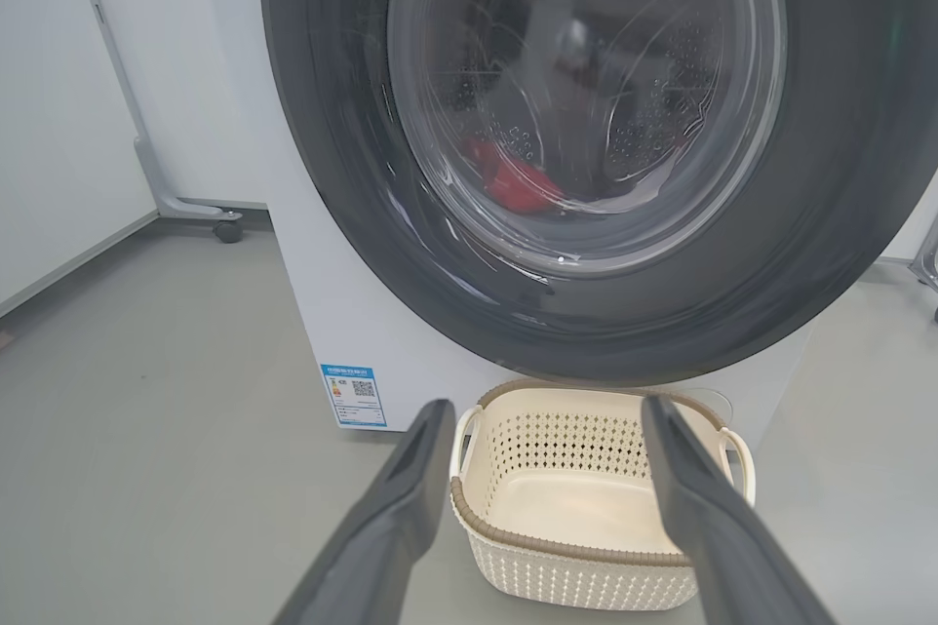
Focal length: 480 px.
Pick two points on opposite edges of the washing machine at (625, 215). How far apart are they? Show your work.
Real size ≈ 51.3 cm
Edges: (271, 215), (908, 215)
Size in pixels = 908 − 271 = 637 px
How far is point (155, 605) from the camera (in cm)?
43.6
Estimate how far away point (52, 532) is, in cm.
48.2
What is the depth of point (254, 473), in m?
0.57
